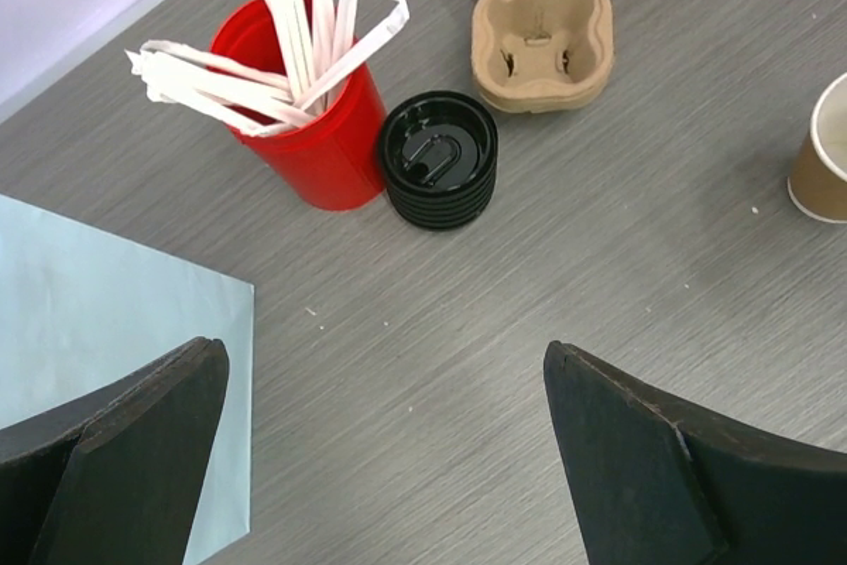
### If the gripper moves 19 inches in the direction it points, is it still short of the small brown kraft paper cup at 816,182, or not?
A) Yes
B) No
B) No

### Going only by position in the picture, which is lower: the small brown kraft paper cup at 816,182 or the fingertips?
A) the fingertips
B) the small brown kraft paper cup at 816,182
A) the fingertips

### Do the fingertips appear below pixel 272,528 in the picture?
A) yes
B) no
B) no

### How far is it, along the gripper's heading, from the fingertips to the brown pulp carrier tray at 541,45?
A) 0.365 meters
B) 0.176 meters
A) 0.365 meters

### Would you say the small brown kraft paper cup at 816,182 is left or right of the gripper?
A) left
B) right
B) right

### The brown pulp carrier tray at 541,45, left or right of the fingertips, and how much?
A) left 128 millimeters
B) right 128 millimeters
B) right 128 millimeters

